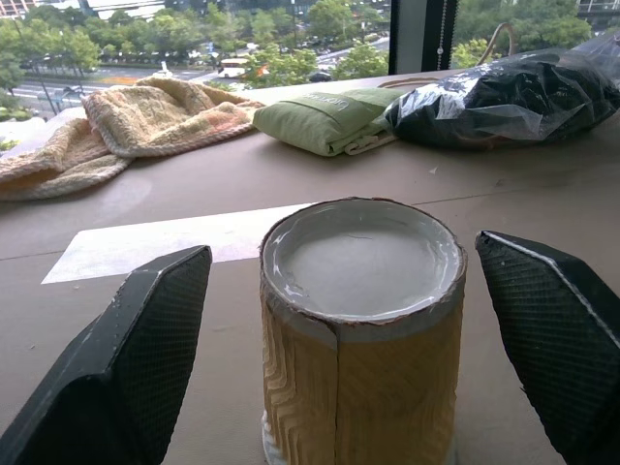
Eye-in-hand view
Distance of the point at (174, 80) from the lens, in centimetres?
47.4
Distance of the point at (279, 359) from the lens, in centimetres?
9.2
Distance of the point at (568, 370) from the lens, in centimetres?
6.5
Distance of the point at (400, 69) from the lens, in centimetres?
88.3
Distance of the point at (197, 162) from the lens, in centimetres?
37.3
